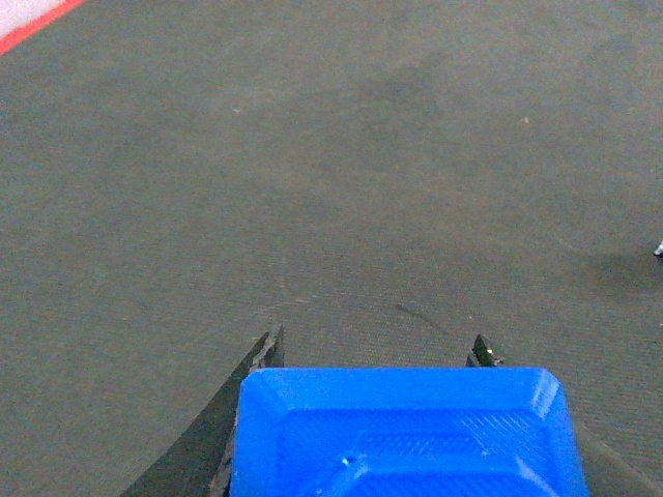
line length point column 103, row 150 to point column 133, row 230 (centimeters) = 13.2
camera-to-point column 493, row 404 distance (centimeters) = 6.1
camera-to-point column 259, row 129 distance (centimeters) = 42.2
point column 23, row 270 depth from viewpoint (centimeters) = 31.1
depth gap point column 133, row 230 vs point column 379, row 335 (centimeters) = 7.0
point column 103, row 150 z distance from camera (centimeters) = 41.0
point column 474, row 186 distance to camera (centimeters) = 35.3
